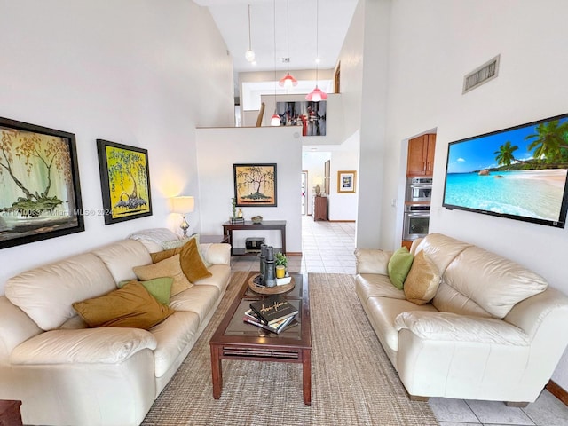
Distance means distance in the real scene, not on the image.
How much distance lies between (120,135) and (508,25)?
362cm

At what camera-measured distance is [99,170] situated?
231cm

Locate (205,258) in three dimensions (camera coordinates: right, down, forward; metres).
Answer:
(-0.97, 0.57, 3.00)

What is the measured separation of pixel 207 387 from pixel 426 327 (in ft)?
5.09

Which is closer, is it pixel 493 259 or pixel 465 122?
pixel 493 259

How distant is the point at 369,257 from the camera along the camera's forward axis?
2.78 meters

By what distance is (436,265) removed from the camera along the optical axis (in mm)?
2174

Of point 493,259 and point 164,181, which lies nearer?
point 493,259

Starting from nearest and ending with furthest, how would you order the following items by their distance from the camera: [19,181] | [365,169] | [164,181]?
[19,181] → [164,181] → [365,169]

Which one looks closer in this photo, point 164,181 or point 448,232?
point 448,232

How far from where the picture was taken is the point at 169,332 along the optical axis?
5.57 ft

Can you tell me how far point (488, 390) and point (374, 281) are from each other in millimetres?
1121

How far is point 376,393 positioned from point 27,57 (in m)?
3.35

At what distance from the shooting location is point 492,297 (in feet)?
5.21

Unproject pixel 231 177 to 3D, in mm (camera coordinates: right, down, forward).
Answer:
(-1004, -667, 4602)

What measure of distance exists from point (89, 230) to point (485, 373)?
3.19 m

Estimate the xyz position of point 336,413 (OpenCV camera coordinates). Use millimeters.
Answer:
(338, 1282, 1550)

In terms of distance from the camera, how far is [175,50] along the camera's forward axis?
11.9 feet

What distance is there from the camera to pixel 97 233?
2.28m

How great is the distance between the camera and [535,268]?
5.63 feet

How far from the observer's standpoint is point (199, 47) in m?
4.48

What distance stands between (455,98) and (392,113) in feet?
5.18

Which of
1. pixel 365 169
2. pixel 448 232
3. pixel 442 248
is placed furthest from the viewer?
pixel 365 169
